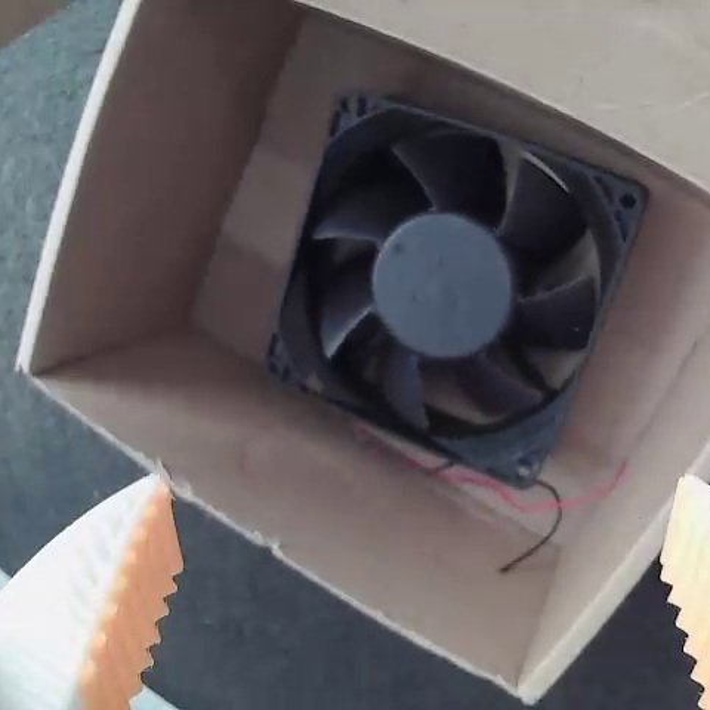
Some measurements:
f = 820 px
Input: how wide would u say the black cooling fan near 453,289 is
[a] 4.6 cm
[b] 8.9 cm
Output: [b] 8.9 cm
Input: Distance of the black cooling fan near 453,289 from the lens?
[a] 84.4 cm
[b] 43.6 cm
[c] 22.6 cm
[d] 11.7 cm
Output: [c] 22.6 cm
